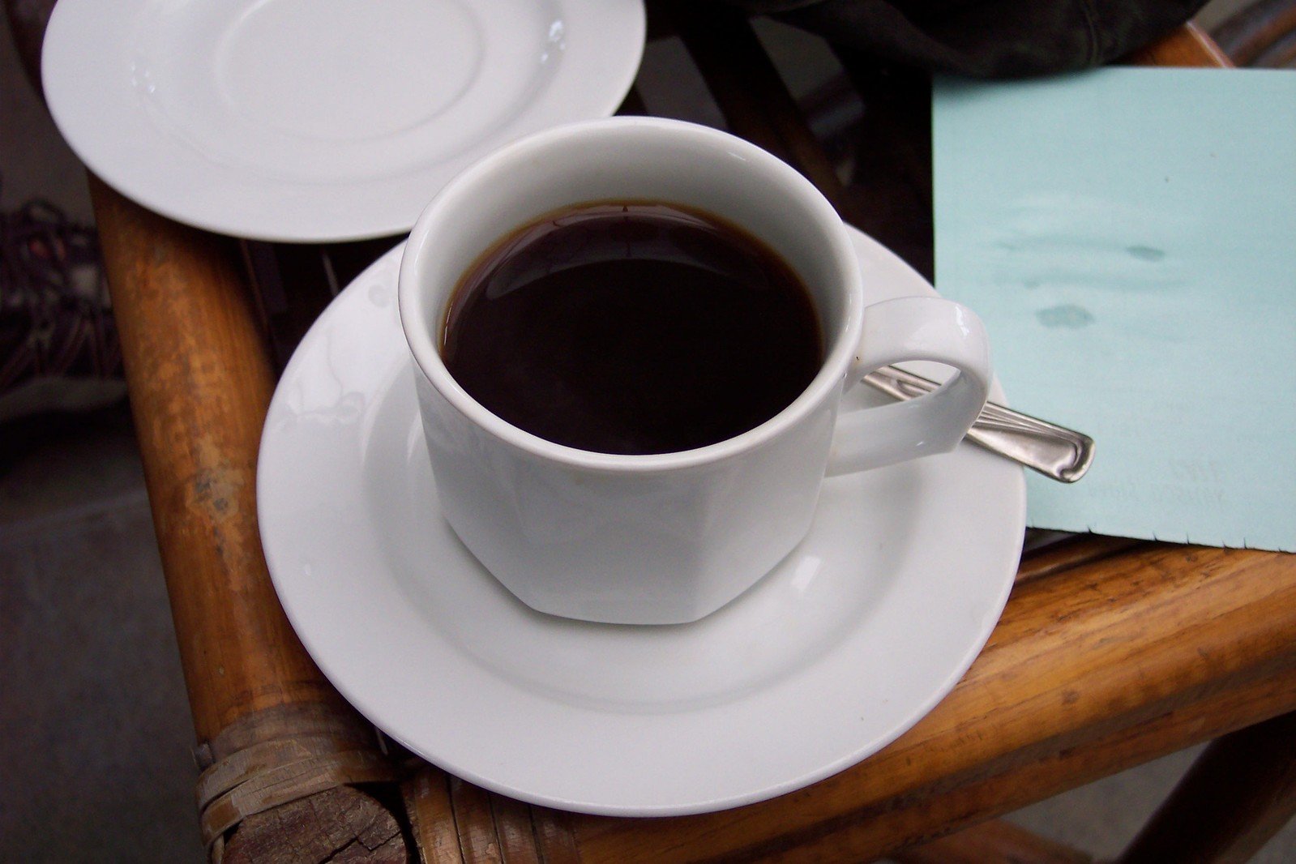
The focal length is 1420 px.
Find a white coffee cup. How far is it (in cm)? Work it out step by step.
Position in the image: (700, 491)
Edge pixels: (425, 419), (985, 346)
Size in the image = √((985 - 425)² + (419 - 346)²) = 565 px
True size ≈ 9.8 cm
Depth = focal length × true size / size in the image = 1420 × 9.8 / 565 = 24.6 cm
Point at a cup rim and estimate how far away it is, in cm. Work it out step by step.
Position in the image: (599, 459)
Edge pixels: (397, 292), (859, 307)
Size in the image = √((859 - 397)² + (307 - 292)²) = 462 px
True size ≈ 7.6 cm
Depth = focal length × true size / size in the image = 1420 × 7.6 / 462 = 23.4 cm
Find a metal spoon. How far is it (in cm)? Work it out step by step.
Position in the image: (1005, 429)
Edge pixels: (867, 374), (1088, 465)
Size in the image = √((1088 - 867)² + (465 - 374)²) = 239 px
True size ≈ 4.7 cm
Depth = focal length × true size / size in the image = 1420 × 4.7 / 239 = 27.9 cm
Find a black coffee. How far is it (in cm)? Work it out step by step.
Position in the image: (631, 329)
Edge pixels: (445, 324), (820, 337)
Size in the image = √((820 - 445)² + (337 - 324)²) = 375 px
True size ≈ 7.1 cm
Depth = focal length × true size / size in the image = 1420 × 7.1 / 375 = 26.9 cm
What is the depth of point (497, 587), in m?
0.265
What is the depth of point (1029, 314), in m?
0.316
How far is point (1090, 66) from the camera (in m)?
0.363
